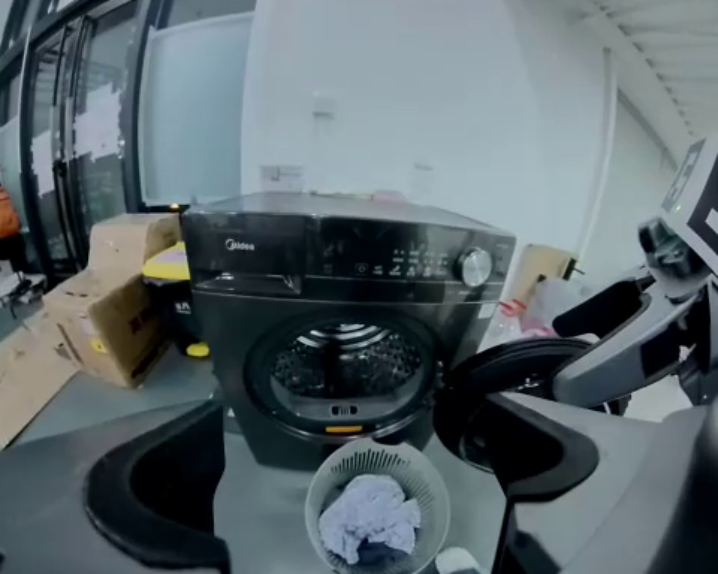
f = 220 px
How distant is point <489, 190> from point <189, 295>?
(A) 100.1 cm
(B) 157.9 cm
(B) 157.9 cm
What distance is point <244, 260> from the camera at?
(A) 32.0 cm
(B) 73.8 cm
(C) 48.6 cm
(A) 32.0 cm
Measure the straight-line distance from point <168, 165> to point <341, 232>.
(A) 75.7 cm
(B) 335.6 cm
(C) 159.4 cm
(C) 159.4 cm
